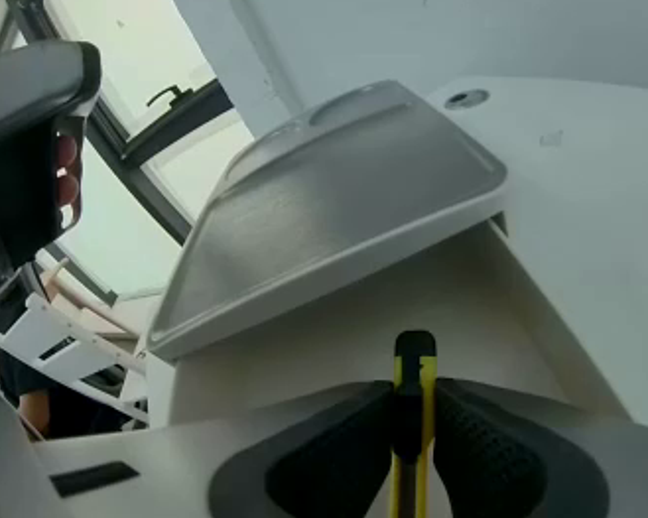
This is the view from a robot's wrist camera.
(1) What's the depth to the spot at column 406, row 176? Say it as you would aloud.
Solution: one hundred forty-six millimetres
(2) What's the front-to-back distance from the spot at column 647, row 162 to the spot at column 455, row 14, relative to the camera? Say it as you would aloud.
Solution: two hundred twenty-four millimetres
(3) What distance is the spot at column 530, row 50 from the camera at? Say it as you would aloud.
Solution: three hundred forty-nine millimetres
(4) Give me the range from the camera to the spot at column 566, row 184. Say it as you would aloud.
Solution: one hundred seventy-four millimetres
